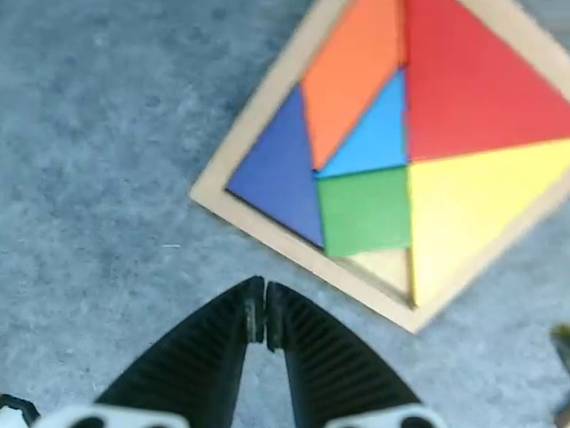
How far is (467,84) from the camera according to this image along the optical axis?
14.0 centimetres

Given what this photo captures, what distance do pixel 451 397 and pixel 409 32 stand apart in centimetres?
18.6

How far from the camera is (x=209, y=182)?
162 mm

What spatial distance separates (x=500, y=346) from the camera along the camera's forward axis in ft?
0.665

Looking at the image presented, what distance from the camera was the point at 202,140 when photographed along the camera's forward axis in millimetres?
162

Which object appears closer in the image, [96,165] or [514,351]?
[96,165]

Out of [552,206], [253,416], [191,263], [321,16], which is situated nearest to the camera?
[321,16]

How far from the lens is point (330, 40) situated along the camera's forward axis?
13.6 centimetres

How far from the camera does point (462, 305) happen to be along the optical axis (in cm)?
19.3

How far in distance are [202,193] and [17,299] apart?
11.3 centimetres

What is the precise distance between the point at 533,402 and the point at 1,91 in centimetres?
29.0

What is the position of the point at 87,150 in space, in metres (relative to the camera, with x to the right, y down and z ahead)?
(-0.079, -0.025, 0.166)

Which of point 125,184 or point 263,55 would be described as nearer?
point 263,55

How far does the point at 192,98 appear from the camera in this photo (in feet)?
0.509

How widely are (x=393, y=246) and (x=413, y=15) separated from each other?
0.283ft

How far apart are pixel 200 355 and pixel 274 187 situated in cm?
8.1

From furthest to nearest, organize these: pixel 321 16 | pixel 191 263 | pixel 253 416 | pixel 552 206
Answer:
pixel 253 416
pixel 191 263
pixel 552 206
pixel 321 16

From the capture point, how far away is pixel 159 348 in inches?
3.65

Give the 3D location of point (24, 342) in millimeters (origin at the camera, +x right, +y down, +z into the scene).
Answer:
(-132, 65, 212)

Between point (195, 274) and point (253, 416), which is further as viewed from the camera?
point (253, 416)

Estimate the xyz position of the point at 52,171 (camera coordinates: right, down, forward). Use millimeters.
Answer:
(-95, -18, 171)

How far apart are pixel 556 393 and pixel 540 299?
67 mm

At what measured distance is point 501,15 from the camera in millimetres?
130
